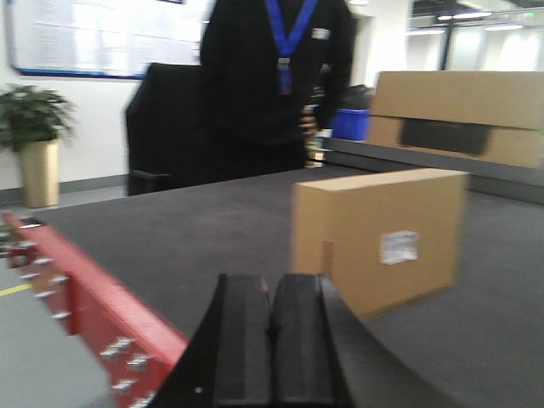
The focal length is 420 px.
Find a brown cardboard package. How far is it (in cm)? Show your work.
Position in the image: (503, 102)
Endpoints: (455, 155), (456, 71)
Span in pixels = √((456 - 455)² + (155 - 71)²) = 84 px
Real span ≈ 22.5 cm
Depth = focal length · real span / span in pixels = 420 · 22.5 / 84 = 112.5 cm
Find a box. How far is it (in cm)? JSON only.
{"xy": [380, 233], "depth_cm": 45.5}
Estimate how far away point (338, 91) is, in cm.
156.4
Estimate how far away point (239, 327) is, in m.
0.095
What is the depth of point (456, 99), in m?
1.139
